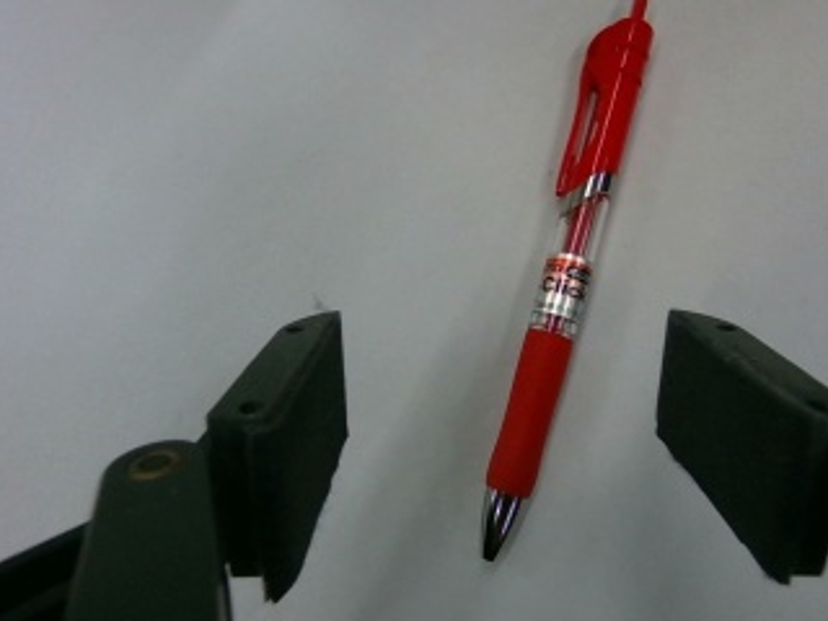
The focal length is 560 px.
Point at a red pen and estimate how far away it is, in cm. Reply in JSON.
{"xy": [611, 73], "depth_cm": 14.4}
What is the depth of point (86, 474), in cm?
14.4
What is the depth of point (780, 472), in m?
0.071
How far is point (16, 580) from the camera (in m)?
0.058
